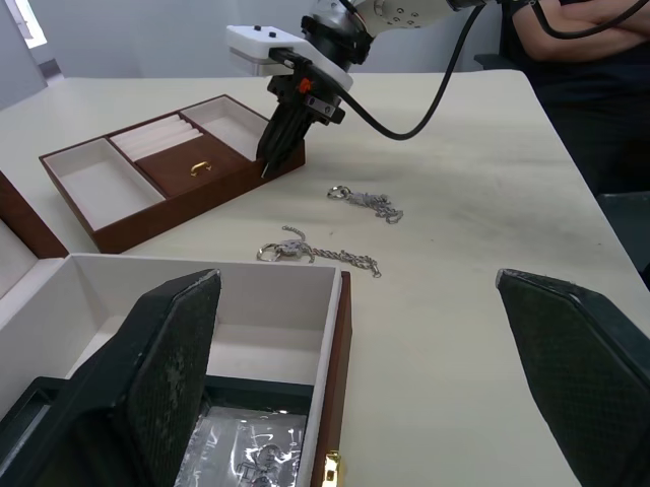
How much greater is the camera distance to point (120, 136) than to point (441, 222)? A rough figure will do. Roughly 10 cm.
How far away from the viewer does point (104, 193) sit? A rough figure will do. Roughly 38 cm.
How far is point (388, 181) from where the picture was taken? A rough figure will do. Roughly 38 cm.
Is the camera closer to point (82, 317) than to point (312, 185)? Yes.
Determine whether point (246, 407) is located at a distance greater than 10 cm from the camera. Yes.
